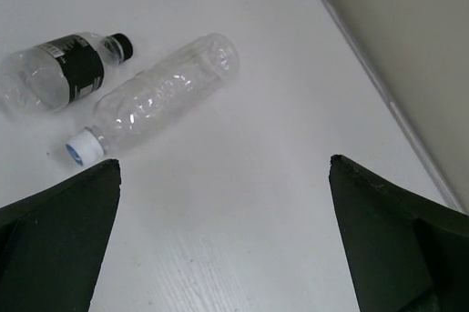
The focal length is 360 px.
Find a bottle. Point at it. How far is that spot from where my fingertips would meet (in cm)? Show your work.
Where the fingertips would meet: at (225, 165), depth ≈ 14.9 cm
Bottle: at (158, 95), depth ≈ 36.4 cm
Forward = object depth - fingertip depth = 36.4 - 14.9 = 21.5 cm
Right of the fingertips ≈ -7.5 cm
Down from the fingertips ≈ -4.3 cm
Distance = √(forward² + right² + down²) = √(21.5² + (-7.5)² + (-4.3)²) = 23.2 cm
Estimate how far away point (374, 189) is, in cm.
10.3
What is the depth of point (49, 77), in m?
0.318
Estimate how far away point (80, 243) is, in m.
0.111
